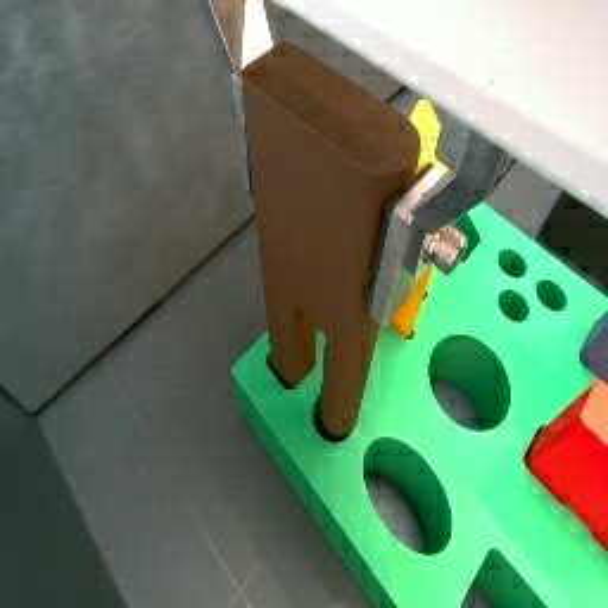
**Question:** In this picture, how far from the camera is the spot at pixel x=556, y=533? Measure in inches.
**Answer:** Maybe 7.9 in.

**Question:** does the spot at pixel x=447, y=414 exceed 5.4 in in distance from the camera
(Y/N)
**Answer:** Y

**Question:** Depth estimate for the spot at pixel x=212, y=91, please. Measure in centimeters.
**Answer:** Around 33.7 cm.

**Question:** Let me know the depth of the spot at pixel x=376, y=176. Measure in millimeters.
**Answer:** Looks like 110 mm.

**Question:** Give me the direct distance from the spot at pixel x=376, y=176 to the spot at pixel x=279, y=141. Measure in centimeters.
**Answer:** Straight line: 4.2 cm.

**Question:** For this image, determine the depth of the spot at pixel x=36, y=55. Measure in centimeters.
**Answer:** I'd say 26.7 cm.

